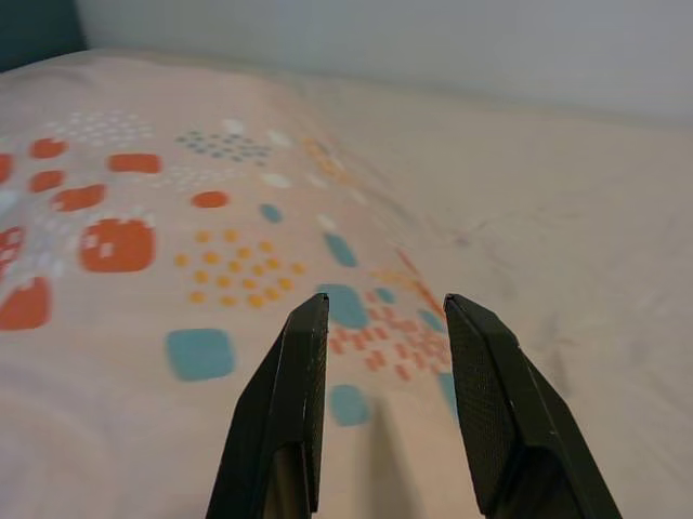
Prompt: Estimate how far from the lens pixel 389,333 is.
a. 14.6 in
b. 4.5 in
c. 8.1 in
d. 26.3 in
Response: c

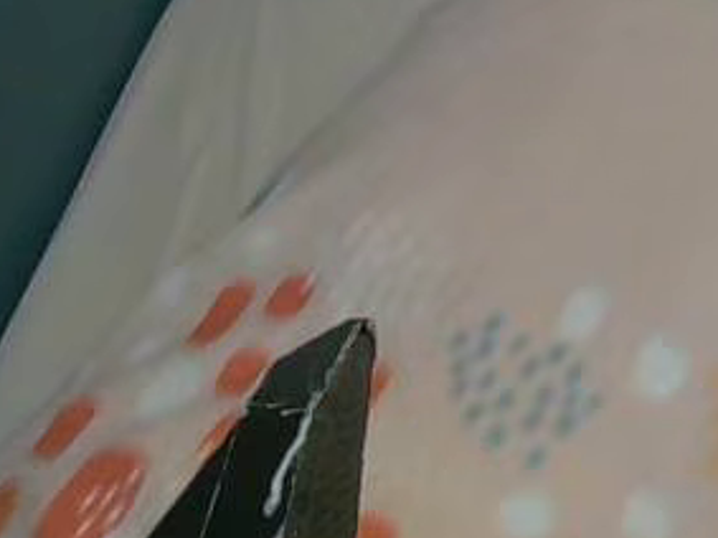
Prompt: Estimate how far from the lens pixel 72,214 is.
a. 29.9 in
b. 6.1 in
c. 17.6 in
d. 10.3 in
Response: a

